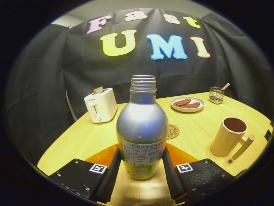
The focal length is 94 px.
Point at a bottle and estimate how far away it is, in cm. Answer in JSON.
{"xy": [141, 126], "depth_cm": 8.5}
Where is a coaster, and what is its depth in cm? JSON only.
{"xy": [173, 131], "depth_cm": 30.6}
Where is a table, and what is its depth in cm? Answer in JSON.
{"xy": [202, 134], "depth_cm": 25.8}
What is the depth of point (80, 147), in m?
0.266
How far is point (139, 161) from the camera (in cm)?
9.7
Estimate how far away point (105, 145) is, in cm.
27.6
